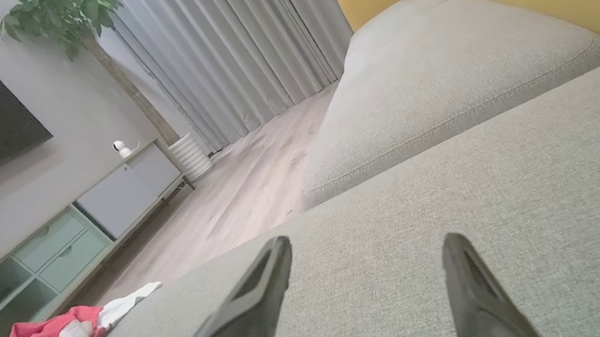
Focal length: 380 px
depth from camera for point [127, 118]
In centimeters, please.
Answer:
353.7 centimeters, roughly.
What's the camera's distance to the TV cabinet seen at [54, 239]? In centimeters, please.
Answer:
217.7 centimeters.
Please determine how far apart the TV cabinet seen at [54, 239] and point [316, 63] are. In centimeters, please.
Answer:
I get 256.2 centimeters.
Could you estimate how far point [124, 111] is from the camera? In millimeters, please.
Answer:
The camera is 3548 millimeters from point [124, 111].
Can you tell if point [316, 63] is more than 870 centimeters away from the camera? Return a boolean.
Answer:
False
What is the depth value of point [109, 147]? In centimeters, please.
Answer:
Roughly 322.4 centimeters from the viewpoint.
